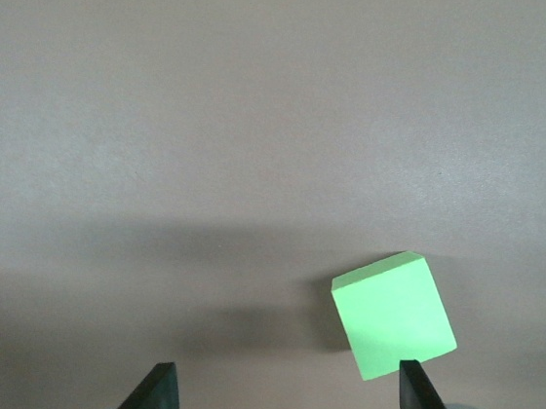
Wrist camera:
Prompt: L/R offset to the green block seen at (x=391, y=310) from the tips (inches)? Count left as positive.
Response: -2.2

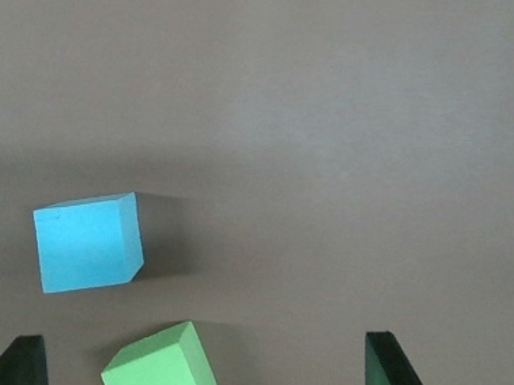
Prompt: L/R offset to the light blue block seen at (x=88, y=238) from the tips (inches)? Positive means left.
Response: 3.7

